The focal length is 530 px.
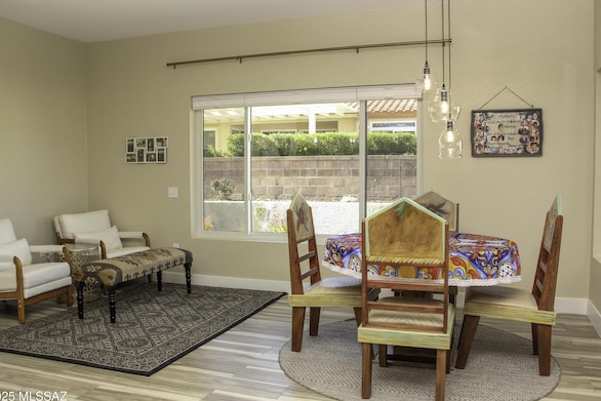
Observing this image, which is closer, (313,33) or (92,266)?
(92,266)

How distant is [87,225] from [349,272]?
3.55 m

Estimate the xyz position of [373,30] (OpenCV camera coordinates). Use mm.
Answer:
(685, -1590, 4969)

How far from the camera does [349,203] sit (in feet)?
17.2

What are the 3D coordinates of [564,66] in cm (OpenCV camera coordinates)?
(222, -113, 447)

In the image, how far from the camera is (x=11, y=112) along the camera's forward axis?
17.4 feet

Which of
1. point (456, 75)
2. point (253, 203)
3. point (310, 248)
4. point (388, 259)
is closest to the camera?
point (388, 259)

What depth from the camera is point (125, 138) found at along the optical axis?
6019mm

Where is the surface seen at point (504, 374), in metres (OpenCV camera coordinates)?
(1.20, 1.03, 3.15)

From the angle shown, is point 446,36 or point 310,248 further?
point 446,36

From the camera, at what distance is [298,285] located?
3.50 m

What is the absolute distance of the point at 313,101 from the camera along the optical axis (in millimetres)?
5251

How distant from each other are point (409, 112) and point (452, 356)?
94.7 inches

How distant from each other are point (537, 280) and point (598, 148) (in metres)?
1.55

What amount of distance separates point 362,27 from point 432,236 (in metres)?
2.97

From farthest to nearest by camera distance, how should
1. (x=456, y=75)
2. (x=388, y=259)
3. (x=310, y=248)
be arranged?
(x=456, y=75) > (x=310, y=248) > (x=388, y=259)

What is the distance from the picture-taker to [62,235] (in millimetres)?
5456

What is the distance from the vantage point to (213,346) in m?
3.73

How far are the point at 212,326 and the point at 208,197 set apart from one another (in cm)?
197

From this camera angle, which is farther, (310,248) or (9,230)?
(9,230)

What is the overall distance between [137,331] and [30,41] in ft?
11.1

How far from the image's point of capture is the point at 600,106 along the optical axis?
13.9ft

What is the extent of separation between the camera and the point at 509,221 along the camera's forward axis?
4.66m
